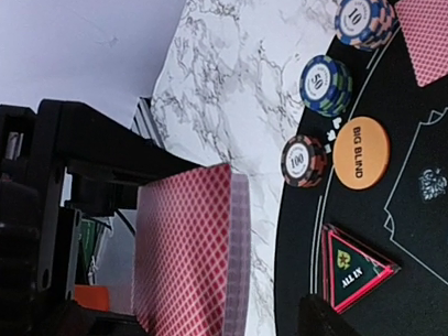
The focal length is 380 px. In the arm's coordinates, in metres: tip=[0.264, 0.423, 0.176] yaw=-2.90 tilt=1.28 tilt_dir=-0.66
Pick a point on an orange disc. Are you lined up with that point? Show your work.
Orange disc: pixel (361, 151)
Spot straight below the gripper: (200, 317)
Error right in the picture ≈ -0.054 m (measured in the arm's xy plane; from this camera angle, the point appears right of the landing spot)
Error up in the picture ≈ 0.086 m
Picture right, in the arm's axes = (cos(yaw), sin(yaw)) = (cos(-2.90), sin(-2.90)) = (-0.971, -0.239)
Picture up, in the arm's axes = (-sin(yaw), cos(yaw)) = (0.239, -0.971)
Move = error right × picture right + error up × picture up = -0.054 × (-0.971, -0.239) + 0.086 × (0.239, -0.971) = (0.073, -0.071) m
Target = tip + move = (0.264, 0.423) + (0.073, -0.071) = (0.337, 0.352) m
Distance to move = √(0.073² + (-0.071)²) = 0.102 m
Lined up (within 0.02 m)? 0.102 ≥ 0.02, so no
